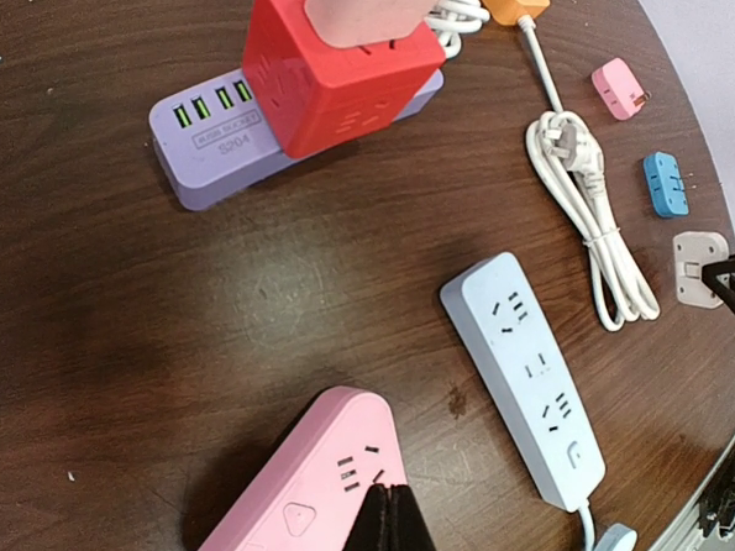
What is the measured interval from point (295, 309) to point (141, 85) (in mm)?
151

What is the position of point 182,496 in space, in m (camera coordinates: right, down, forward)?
(-0.091, 0.106, 0.169)

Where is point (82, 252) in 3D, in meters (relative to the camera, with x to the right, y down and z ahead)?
(-0.139, -0.012, 0.170)

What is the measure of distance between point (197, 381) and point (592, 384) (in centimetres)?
26.6

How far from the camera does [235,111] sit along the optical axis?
176 mm

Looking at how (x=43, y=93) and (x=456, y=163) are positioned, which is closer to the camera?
(x=43, y=93)

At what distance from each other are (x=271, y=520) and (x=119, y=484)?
82 millimetres

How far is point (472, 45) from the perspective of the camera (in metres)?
0.279

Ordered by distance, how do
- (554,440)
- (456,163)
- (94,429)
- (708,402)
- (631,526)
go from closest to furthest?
1. (94,429)
2. (554,440)
3. (456,163)
4. (631,526)
5. (708,402)

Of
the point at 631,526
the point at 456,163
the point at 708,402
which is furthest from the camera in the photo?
the point at 708,402

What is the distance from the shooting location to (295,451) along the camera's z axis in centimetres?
16.3

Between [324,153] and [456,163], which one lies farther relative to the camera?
[456,163]

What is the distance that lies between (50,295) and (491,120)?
0.949ft

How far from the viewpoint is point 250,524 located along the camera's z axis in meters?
0.143

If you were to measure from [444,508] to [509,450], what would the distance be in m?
0.057

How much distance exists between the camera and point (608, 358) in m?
0.281

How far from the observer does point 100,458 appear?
0.158m

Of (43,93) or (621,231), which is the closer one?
(43,93)

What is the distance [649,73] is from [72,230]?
1.933ft

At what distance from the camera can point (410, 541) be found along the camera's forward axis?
0.065 metres

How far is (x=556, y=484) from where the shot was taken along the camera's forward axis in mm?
214

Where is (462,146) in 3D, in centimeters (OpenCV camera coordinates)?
(6.1, -8.4, 25.7)

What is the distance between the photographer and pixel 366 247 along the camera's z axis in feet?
0.731
